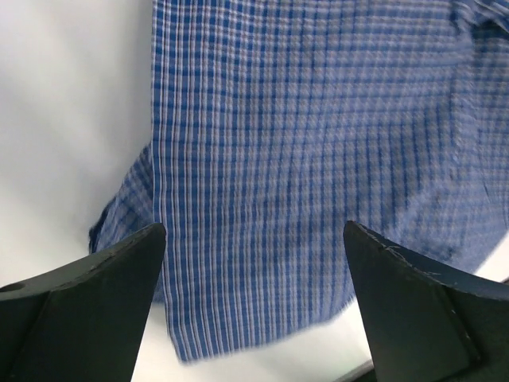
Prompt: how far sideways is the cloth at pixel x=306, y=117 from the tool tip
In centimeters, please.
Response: right: 3.6

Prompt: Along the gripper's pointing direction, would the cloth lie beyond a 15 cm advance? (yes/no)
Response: no

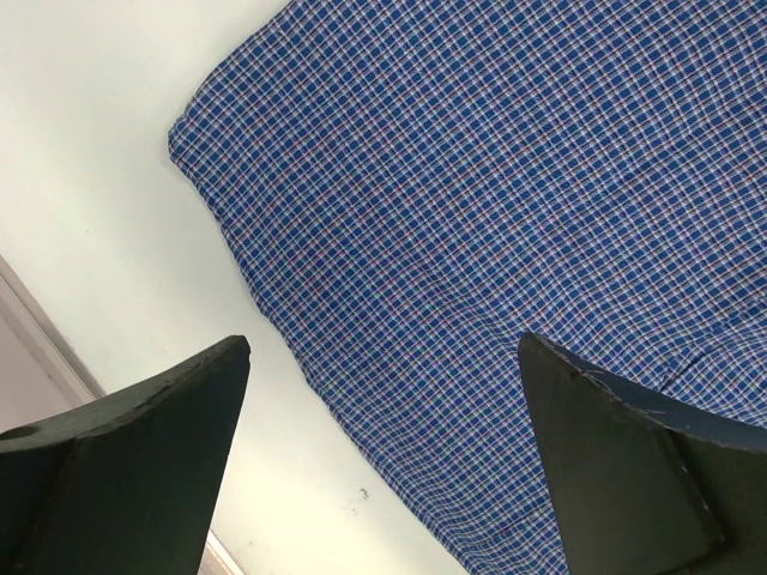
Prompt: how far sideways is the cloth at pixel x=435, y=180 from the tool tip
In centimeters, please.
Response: right: 2.4

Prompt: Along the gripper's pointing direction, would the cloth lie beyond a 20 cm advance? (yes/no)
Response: no

